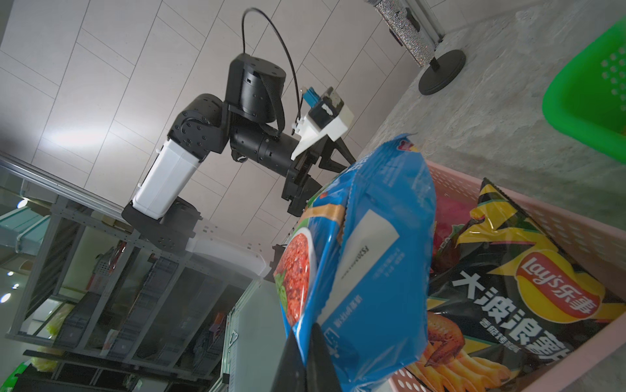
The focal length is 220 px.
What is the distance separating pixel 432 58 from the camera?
1.824ft

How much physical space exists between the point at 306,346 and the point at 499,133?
0.493m

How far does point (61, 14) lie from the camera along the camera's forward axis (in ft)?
1.801

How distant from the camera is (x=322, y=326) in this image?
3.19 inches

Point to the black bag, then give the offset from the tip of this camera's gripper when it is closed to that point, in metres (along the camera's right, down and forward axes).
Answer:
[524,305], offset (0.192, 0.030, 0.095)

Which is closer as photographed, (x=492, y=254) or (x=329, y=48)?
(x=492, y=254)

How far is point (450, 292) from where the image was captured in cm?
22.4

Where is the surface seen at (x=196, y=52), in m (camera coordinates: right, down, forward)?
(-0.305, -0.407, 0.622)

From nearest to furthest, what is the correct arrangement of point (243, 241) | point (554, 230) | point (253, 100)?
point (554, 230)
point (253, 100)
point (243, 241)

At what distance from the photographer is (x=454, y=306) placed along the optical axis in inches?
8.72

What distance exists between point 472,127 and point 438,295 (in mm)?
367

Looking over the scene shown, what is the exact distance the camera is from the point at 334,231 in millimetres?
86

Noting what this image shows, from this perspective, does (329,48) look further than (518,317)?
Yes

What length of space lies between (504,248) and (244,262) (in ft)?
1.527

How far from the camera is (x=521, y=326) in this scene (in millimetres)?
191

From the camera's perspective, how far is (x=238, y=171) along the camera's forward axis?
0.770 meters

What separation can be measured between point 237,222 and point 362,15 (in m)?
0.760

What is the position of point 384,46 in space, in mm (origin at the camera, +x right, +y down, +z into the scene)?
(257, -477, 703)
